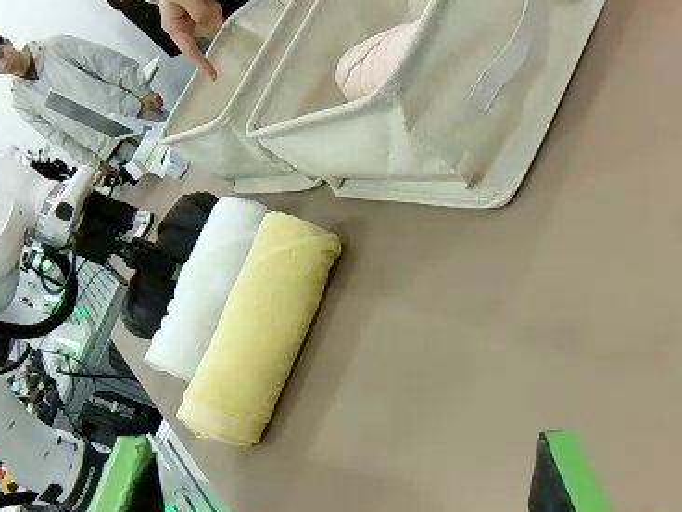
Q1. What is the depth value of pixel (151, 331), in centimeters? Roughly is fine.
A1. About 85 centimeters

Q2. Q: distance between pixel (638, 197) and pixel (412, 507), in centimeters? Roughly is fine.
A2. About 24 centimeters

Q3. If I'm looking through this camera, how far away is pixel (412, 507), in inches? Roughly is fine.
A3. About 16 inches

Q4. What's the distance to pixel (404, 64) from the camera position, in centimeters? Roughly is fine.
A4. About 41 centimeters

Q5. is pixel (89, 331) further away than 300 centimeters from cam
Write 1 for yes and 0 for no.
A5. 0

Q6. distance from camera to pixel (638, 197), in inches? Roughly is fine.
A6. About 15 inches

